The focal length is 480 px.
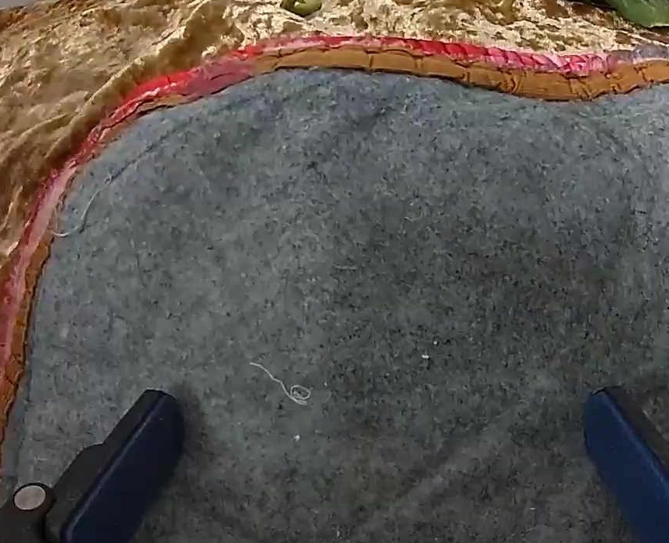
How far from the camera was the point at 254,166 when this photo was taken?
0.130 metres

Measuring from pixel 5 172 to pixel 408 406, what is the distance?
17.1 centimetres

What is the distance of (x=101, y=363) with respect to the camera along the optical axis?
0.112 metres

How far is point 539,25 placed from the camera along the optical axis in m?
0.181

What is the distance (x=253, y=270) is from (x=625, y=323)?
0.314ft

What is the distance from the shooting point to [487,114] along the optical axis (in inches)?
5.29

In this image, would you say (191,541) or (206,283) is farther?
(206,283)

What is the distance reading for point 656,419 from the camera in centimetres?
9.2

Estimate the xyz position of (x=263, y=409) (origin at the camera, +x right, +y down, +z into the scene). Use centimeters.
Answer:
(-1.7, 3.2, 10.7)

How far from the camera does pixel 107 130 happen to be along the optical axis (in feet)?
0.491

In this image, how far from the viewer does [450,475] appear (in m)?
0.096

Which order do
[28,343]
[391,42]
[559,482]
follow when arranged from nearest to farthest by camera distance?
1. [559,482]
2. [28,343]
3. [391,42]

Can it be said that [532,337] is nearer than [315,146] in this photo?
Yes

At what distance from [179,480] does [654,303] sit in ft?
0.412

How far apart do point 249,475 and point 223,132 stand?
0.094 metres

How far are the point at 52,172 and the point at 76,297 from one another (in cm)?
5.9

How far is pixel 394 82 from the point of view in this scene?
0.458 ft

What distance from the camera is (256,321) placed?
0.115 metres

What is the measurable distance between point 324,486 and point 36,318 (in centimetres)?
9.0

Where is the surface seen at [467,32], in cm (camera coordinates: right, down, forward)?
(5.2, -9.8, 17.1)

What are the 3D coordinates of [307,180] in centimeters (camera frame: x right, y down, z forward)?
(-0.7, -2.4, 12.5)

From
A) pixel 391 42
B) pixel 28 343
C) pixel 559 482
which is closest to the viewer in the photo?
pixel 559 482

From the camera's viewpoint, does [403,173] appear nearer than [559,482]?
No
